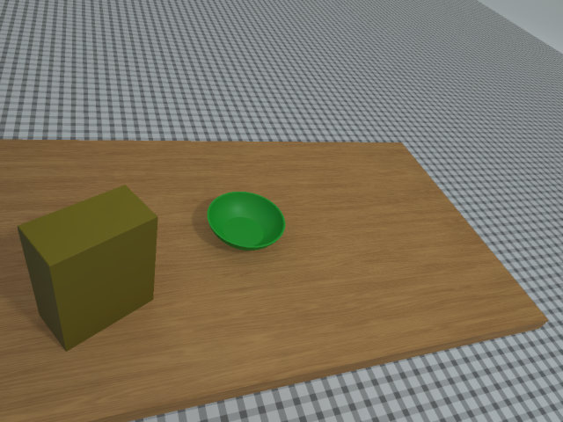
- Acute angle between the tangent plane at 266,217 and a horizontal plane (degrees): 45
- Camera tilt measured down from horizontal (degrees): 41
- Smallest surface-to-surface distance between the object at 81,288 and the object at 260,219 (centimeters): 12.6
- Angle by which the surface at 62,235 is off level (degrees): 0
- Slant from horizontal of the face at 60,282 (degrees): 90
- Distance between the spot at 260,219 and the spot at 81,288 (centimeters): 33.8
